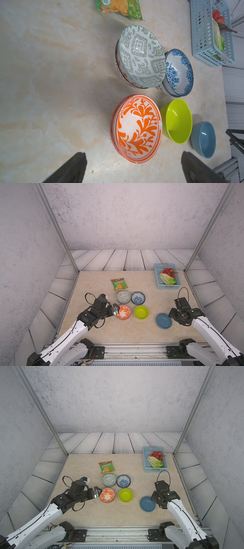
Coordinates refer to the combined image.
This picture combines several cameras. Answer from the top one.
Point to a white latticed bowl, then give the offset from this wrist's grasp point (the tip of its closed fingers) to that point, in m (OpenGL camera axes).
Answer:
(120, 69), offset (-0.010, 0.092, -0.102)

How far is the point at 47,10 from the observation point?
8.11 inches

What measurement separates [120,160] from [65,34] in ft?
0.892

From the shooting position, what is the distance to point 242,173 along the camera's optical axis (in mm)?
477

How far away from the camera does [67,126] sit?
0.192 metres

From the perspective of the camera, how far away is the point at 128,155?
0.552ft

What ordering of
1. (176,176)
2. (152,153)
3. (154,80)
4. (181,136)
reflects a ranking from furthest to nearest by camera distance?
(176,176), (181,136), (154,80), (152,153)

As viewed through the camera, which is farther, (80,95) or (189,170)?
(80,95)

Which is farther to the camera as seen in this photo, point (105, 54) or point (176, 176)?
point (176, 176)

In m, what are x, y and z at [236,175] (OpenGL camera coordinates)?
(0.571, -0.393, -0.452)

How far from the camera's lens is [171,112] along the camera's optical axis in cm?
30.0

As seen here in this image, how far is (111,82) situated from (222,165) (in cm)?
60.6

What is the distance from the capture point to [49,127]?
0.181m

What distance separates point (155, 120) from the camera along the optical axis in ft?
0.725

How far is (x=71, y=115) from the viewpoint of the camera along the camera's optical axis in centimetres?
19.7

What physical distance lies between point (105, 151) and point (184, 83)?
0.267 m

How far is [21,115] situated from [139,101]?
7.66 inches

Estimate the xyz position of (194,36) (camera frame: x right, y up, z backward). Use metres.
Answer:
(0.313, 0.220, -0.427)
